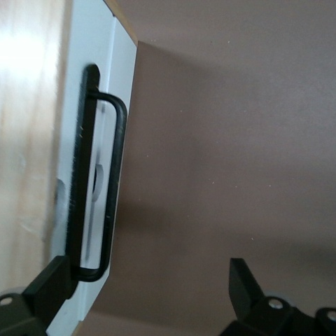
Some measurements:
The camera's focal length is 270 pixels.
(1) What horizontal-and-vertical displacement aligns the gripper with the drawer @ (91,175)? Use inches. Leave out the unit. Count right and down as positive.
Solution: -2.0, -2.1
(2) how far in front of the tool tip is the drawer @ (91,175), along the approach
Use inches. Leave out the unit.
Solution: 2.4
